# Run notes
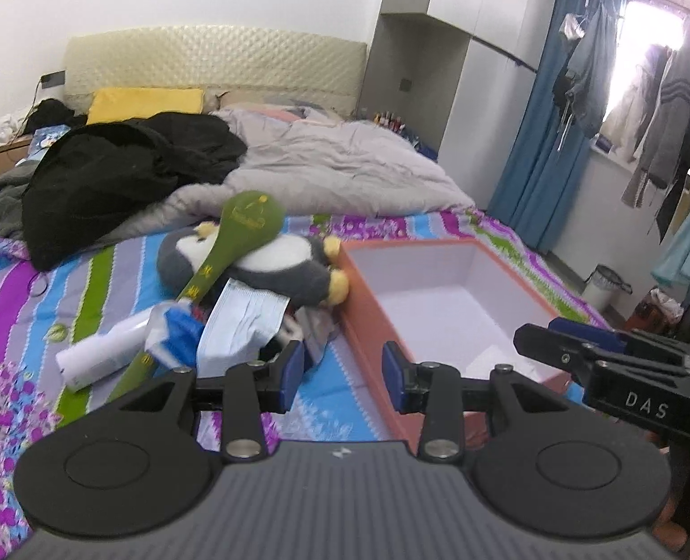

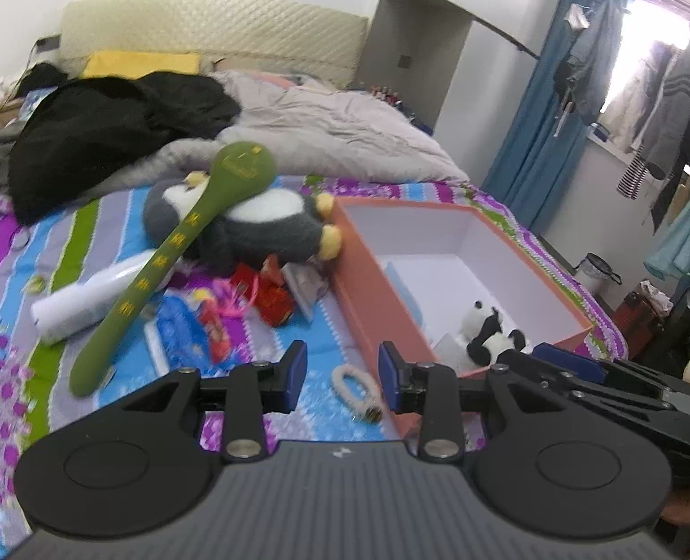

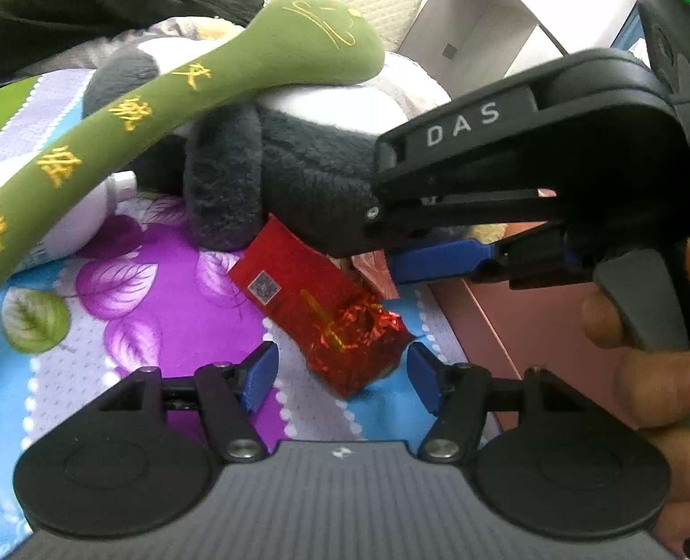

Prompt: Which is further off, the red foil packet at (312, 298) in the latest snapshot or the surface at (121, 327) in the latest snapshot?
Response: The red foil packet at (312, 298) in the latest snapshot is deeper.

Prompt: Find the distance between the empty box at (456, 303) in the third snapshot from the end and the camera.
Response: That's 0.665 meters.

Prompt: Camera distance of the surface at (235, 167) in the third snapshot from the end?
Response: That's 0.793 meters.

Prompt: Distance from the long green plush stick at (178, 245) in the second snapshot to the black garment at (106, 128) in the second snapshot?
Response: ~0.342 meters

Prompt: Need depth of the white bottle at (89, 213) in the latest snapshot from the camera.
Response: I'd say 0.130 meters.

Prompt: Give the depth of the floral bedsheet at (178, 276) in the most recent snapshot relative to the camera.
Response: Its depth is about 0.167 meters.

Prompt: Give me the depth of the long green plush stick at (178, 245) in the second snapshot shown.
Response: It's roughly 0.393 meters from the lens.

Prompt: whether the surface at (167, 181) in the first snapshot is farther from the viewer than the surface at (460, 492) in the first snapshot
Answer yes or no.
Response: yes

